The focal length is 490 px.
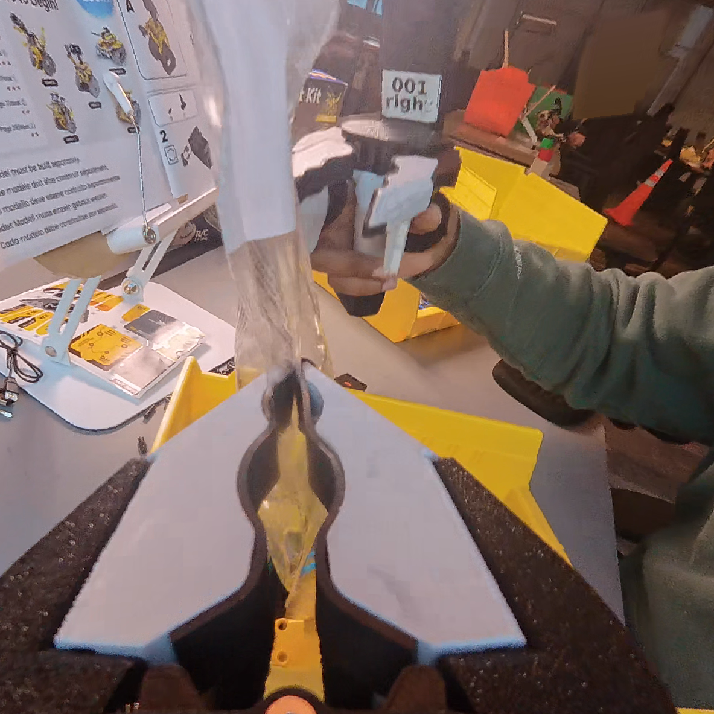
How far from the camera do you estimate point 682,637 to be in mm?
345

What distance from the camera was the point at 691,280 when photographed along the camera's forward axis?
478 mm

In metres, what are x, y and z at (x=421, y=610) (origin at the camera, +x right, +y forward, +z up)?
(0.009, 0.066, -0.036)

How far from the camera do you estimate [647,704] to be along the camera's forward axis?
57 millimetres

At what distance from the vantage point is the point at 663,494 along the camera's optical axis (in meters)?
1.876

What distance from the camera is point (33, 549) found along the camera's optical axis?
68 mm

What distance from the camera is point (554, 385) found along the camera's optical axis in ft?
1.641

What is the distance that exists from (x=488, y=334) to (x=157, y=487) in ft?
1.370

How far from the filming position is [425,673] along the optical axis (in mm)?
57

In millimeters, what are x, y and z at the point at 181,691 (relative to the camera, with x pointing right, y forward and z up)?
(-21, 51, -40)

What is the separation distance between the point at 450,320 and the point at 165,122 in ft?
1.493

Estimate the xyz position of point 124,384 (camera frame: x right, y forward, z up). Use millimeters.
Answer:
(-210, 413, -26)

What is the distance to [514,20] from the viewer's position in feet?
18.691

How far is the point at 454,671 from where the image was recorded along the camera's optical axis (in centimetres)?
5.9
